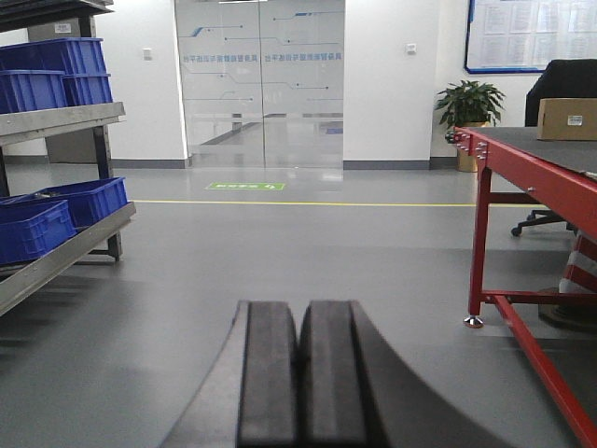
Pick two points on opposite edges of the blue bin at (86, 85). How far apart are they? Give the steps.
Physical size: about 12.9 cm
Edges: (85, 75), (89, 103)
Apparent size = sqrt((89 - 85)^2 + (103 - 75)^2) = 28 px
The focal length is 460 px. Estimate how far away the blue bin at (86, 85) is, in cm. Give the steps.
Depth = focal length * physical size / apparent size = 460 * 12.9 / 28 = 211.9 cm
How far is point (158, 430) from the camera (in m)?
1.387
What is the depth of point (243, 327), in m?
0.101
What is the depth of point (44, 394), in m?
1.557
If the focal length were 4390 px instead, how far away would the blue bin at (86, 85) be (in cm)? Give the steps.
Depth = focal length * physical size / apparent size = 4390 * 12.9 / 28 = 2022.5 cm
